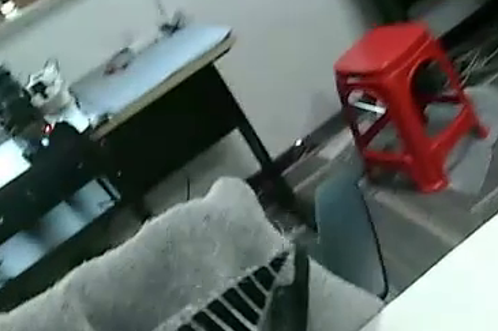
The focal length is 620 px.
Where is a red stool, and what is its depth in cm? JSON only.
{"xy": [379, 68], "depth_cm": 179.6}
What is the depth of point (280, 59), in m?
2.246
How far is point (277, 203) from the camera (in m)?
2.236
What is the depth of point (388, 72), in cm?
179.6
